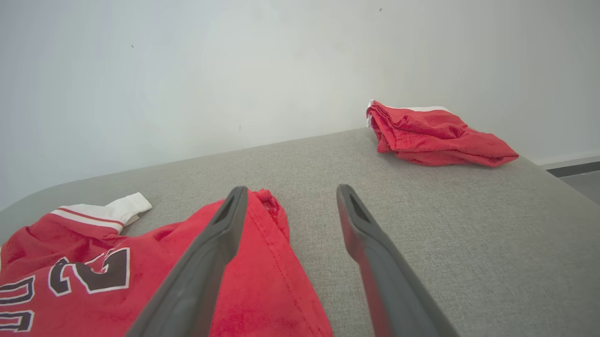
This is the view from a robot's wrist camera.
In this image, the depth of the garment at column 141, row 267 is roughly 21.1 cm.
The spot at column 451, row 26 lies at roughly 49.8 cm from the camera.
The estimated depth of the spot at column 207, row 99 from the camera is 58.9 cm.
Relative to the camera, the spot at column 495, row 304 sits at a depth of 15.8 cm.
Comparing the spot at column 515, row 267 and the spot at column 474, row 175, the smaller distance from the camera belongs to the spot at column 515, row 267.
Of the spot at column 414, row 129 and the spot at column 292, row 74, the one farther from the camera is the spot at column 292, row 74.
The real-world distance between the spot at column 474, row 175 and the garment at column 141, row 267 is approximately 38.2 cm.
